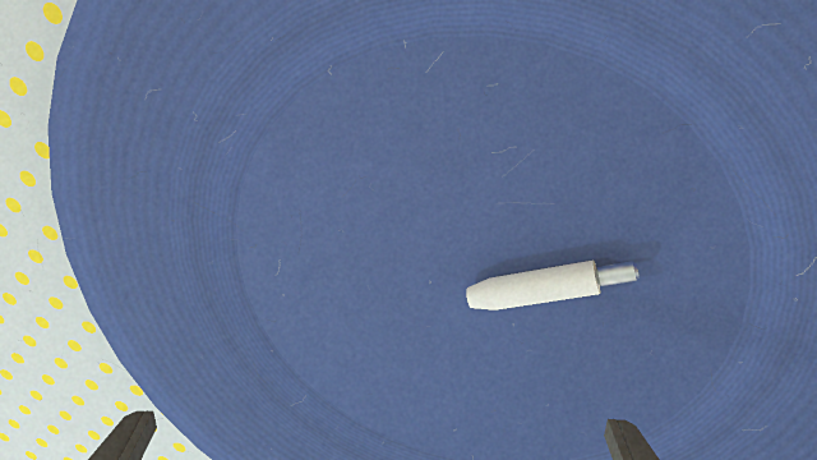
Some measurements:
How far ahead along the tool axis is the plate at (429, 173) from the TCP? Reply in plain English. Moving straight along its axis, the tool tip reaches the level of the plate after 70 mm.
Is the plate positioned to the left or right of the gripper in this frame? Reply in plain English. To line up with the plate, the gripper must shift right.
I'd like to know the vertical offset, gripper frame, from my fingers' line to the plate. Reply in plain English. The vertical component of the plate's offset from the gripper axis, in the wrist image, is 25 mm up.
